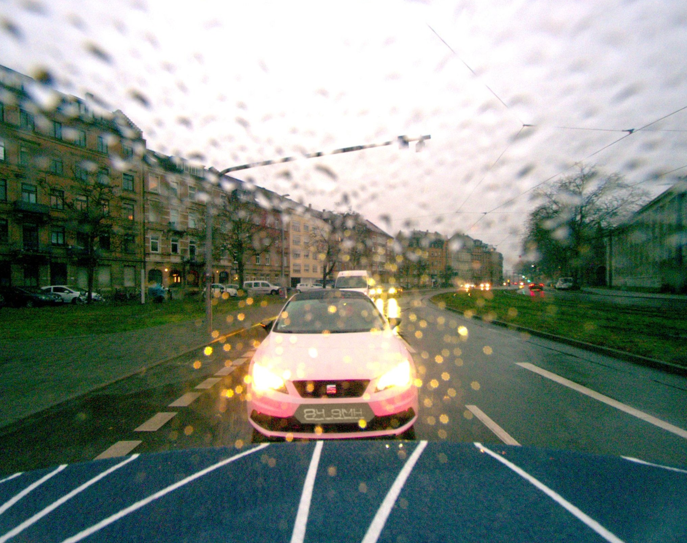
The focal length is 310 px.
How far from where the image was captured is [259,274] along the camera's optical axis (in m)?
50.7

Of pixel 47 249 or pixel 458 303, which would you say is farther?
pixel 47 249

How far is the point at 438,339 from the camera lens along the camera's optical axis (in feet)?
29.5

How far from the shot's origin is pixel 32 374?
5.19 m

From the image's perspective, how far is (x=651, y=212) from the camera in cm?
4922

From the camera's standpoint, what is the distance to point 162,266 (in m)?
36.4

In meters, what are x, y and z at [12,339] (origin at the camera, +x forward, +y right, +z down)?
(8.19, -9.75, 2.00)

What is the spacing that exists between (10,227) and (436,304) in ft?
118

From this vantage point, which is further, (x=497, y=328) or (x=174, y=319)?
(x=174, y=319)

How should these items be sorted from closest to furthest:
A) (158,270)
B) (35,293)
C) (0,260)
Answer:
(35,293), (0,260), (158,270)

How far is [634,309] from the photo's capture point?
16192mm

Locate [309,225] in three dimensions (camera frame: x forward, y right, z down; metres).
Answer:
(63.83, -7.44, -9.35)

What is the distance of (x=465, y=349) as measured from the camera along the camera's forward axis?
7566 millimetres

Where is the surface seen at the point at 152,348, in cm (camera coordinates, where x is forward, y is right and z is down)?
(766, -510, 204)

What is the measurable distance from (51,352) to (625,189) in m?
58.6

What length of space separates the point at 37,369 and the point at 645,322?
17.0m

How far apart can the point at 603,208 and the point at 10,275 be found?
71.4m

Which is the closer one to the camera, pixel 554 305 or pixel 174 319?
pixel 174 319

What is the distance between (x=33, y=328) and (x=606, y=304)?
2740 centimetres

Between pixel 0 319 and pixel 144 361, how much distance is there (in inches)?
492

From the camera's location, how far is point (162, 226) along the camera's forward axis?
120ft

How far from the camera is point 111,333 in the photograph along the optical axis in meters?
9.59

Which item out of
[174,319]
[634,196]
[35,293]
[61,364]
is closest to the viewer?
[61,364]
